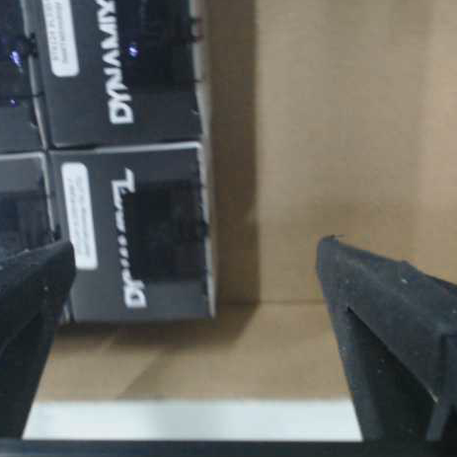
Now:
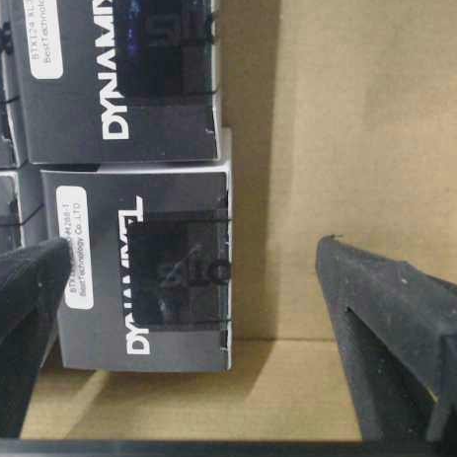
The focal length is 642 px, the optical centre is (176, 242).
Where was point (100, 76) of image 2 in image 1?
[107, 72]
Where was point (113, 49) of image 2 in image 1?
[116, 50]
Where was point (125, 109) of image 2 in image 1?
[128, 97]
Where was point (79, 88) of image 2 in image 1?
[90, 82]
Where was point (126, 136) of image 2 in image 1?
[130, 120]
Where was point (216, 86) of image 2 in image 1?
[200, 76]
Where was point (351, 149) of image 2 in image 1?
[323, 131]
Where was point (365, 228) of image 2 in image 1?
[339, 199]
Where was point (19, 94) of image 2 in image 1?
[43, 89]
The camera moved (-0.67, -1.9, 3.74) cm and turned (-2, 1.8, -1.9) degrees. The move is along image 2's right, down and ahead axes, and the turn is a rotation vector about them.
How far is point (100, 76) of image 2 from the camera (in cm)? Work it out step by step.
Same point in image 1: (107, 72)
Lens distortion: small
Corrected for the turn = (107, 72) rotated by (2, -1.8, 1.9) degrees = (92, 45)
Parallax in y = 45 − 76 = -31 px
Pixels from centre = 45 − 242 = -197 px
Depth = (focal length × move down − pixels from centre × move ahead) ÷ parallax = (642 × (-1.9) − (-197) × 3.74) ÷ (-31) = (-1219.8 − (-736.78)) ÷ (-31) = -483.02 ÷ (-31) = 15.6 cm
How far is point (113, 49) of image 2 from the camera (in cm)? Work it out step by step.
Same point in image 1: (116, 50)
Lens distortion: small
Corrected for the turn = (116, 50) rotated by (2, -1.8, 1.9) degrees = (102, 22)
Parallax in y = 22 − 49 = -27 px
Pixels from centre = 22 − 242 = -220 px
Depth = (focal length × move down − pixels from centre × move ahead) ÷ parallax = (642 × (-1.9) − (-220) × 3.74) ÷ (-27) = (-1219.8 − (-822.8)) ÷ (-27) = -397 ÷ (-27) = 14.7 cm
